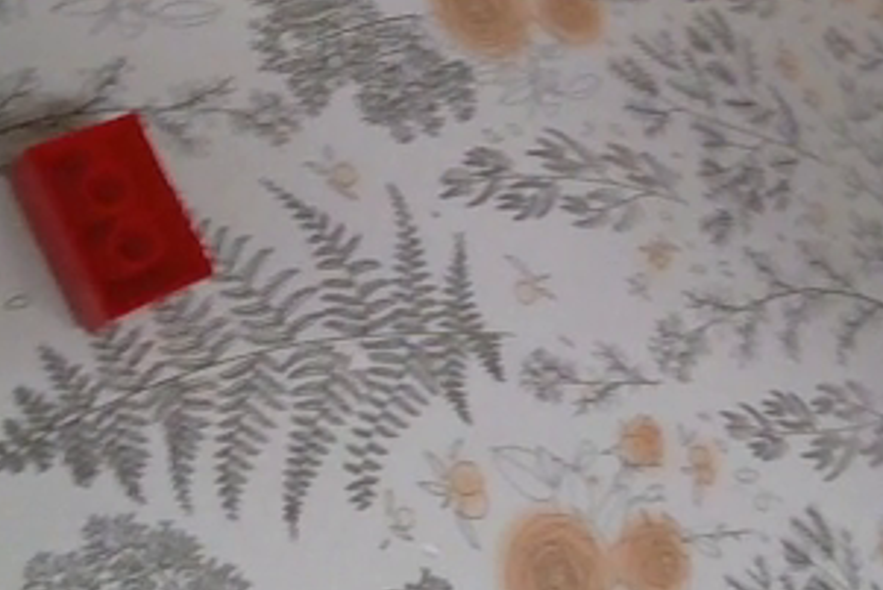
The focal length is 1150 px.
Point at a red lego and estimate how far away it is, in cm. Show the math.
Pixel: (110, 215)
Endpoints: (65, 132), (150, 303)
Size in pixels = sqrt((150 - 65)^2 + (303 - 132)^2) = 191 px
Actual size ≈ 4.8 cm
Depth = focal length * actual size / size in pixels = 1150 * 4.8 / 191 = 28.9 cm
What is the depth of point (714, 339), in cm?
42.2
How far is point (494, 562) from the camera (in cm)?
34.4
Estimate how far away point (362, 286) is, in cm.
34.8
